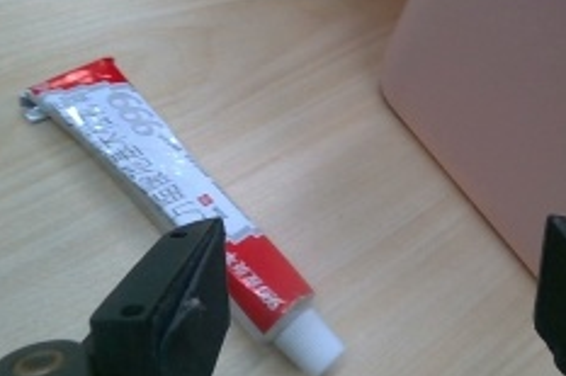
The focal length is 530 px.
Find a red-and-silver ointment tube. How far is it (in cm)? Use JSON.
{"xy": [88, 98], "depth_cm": 16.7}
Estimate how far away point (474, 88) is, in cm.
17.4
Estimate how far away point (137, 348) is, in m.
0.067
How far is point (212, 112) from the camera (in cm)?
19.1
